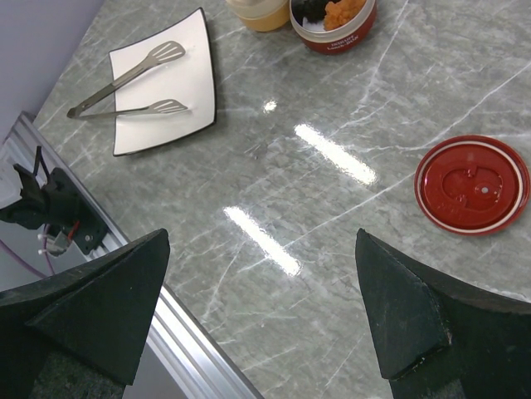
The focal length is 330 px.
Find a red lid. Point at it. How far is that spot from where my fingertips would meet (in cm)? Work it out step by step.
Where the fingertips would meet: at (259, 238), depth ≈ 14.9 cm
Red lid: at (473, 178), depth ≈ 38.3 cm
Forward = object depth − fingertip depth = 38.3 − 14.9 = 23.4 cm
Right of the fingertips ≈ 24.4 cm
Down from the fingertips ≈ -4.1 cm
Straight-line distance = √(forward² + right² + down²) = √(23.4² + 24.4² + (-4.1)²) = 34.1 cm
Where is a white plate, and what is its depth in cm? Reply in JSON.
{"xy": [185, 79], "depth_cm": 55.7}
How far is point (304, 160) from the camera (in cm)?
47.2
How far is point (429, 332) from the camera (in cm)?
7.8
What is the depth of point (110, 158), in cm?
62.0
